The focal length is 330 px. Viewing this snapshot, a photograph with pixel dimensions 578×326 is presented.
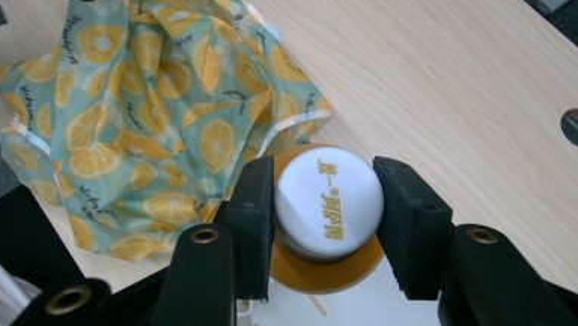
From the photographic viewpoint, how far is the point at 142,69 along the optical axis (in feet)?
1.063

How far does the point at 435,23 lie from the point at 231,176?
1.041ft

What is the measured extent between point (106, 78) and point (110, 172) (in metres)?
0.090

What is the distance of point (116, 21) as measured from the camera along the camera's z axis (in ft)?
1.036

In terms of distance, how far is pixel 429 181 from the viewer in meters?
0.348

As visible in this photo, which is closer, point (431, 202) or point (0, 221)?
point (431, 202)

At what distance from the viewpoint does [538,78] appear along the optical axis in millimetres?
385

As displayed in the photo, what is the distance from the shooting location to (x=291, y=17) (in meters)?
0.397

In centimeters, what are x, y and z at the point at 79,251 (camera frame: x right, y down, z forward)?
(-20.4, 8.6, 32.0)

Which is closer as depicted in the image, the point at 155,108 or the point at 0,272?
the point at 155,108

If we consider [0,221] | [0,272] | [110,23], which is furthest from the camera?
[0,221]

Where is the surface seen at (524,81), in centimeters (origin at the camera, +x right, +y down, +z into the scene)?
(28.3, -9.8, 38.3)

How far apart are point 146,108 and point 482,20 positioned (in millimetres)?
414

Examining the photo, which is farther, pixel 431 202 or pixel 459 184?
pixel 459 184

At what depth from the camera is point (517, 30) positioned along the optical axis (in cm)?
40.2

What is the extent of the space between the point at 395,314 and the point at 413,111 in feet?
0.708

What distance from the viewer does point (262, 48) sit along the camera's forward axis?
29.4 cm

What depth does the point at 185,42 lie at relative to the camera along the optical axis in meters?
0.308

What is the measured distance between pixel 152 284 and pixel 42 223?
450 millimetres

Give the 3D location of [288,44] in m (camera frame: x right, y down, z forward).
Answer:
(-0.001, -0.141, 0.387)

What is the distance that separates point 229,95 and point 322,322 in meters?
0.237

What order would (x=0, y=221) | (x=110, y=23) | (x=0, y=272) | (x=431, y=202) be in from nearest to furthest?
(x=431, y=202)
(x=110, y=23)
(x=0, y=272)
(x=0, y=221)

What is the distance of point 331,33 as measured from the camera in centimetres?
39.2
